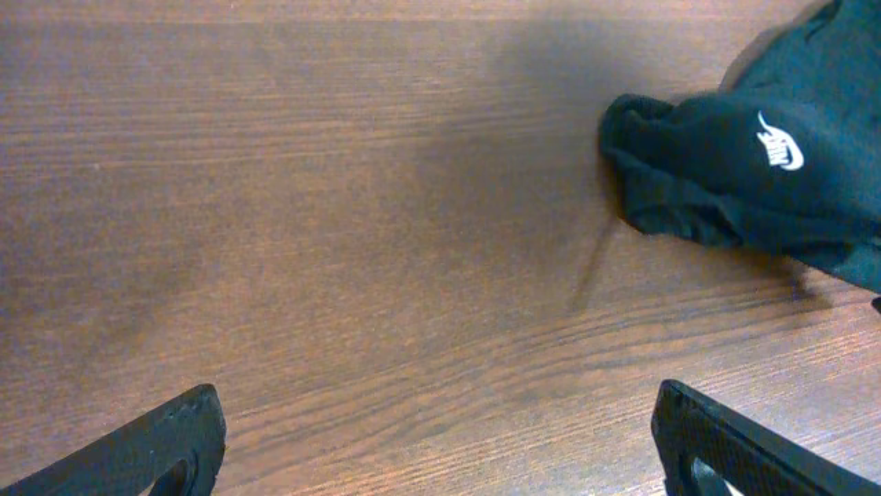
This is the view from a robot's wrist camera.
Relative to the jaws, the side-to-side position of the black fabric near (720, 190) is 8 in to the right.
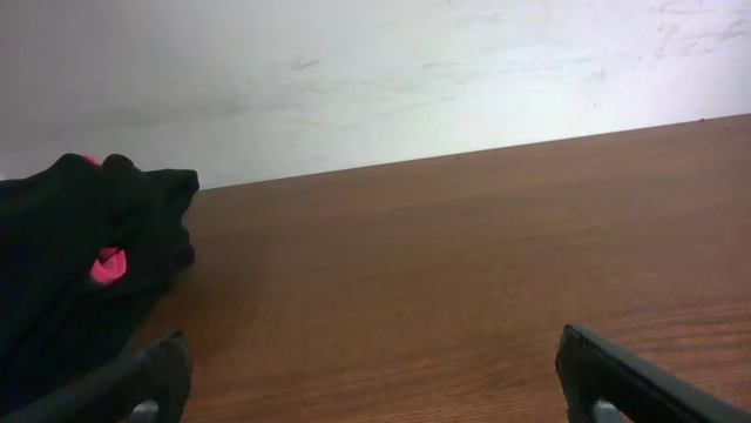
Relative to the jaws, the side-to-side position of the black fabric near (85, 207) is 8 in to the left.
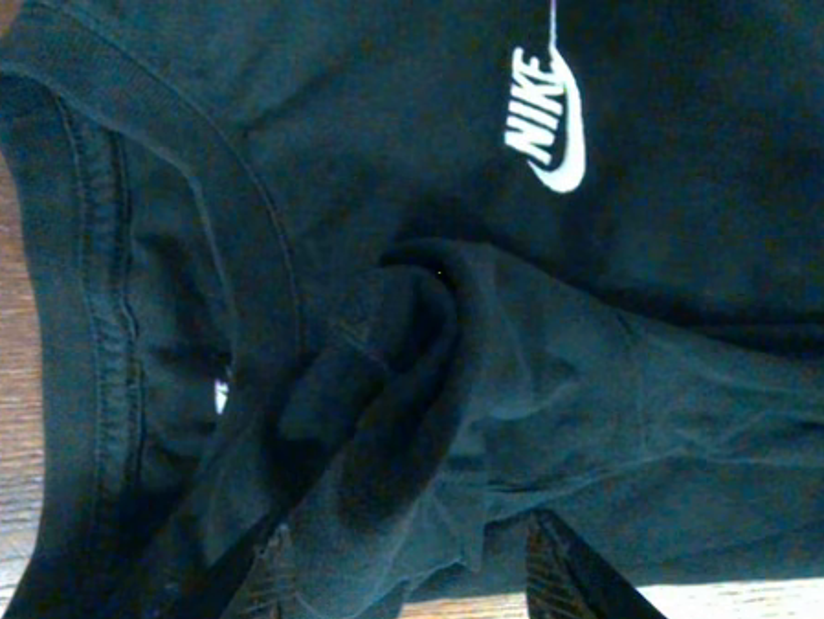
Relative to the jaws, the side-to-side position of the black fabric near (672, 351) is 3 in to the right.
